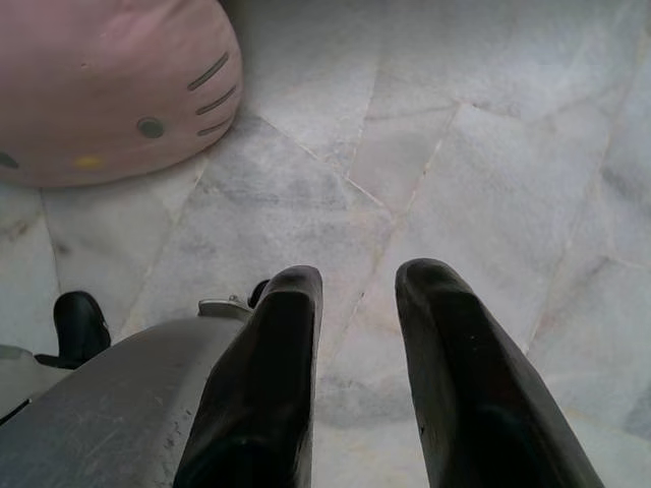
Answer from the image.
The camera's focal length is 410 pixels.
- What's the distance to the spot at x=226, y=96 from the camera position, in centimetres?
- 56.0 centimetres
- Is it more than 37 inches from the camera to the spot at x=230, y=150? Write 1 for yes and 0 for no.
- 0
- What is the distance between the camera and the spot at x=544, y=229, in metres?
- 0.647 metres
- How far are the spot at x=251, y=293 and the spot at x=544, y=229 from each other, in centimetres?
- 47.5 centimetres
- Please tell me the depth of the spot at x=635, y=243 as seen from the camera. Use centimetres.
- 64.7 centimetres
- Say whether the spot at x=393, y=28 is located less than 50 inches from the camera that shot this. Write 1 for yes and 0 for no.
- 1
